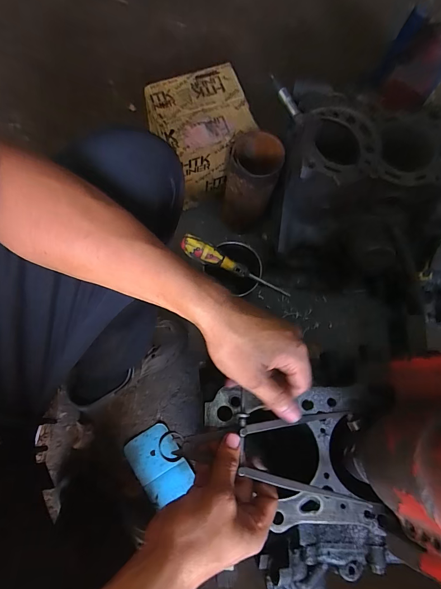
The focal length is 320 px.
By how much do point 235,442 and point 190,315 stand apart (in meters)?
0.13

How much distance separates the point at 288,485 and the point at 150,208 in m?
0.31

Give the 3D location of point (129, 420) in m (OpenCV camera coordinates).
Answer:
(-0.190, 0.263, 0.616)

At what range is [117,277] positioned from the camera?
0.28 meters

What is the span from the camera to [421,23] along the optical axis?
0.74 meters

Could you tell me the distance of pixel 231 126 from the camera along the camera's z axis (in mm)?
660

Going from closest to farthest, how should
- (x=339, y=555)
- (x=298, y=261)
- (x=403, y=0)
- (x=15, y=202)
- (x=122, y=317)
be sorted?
1. (x=15, y=202)
2. (x=339, y=555)
3. (x=122, y=317)
4. (x=298, y=261)
5. (x=403, y=0)

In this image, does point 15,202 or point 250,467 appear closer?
point 15,202

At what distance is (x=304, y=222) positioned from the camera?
623 millimetres

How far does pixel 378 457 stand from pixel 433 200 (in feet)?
1.40

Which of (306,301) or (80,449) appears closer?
(80,449)

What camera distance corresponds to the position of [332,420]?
354 mm

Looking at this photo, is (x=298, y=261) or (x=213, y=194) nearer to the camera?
(x=298, y=261)

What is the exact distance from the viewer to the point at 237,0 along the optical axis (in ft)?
3.12

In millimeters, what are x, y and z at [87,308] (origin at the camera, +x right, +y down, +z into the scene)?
(-147, 17, 337)

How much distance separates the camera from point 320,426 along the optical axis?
35.1 cm

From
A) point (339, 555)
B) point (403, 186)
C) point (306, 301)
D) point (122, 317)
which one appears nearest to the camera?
point (339, 555)

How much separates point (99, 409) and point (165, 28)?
1.11 m

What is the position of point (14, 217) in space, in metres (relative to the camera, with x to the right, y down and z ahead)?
(-0.172, -0.062, 0.259)

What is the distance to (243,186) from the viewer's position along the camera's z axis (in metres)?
0.64

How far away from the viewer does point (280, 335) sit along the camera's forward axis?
11.11 inches

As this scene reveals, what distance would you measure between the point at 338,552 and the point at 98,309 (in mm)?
380

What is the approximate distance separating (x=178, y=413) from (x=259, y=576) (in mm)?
332
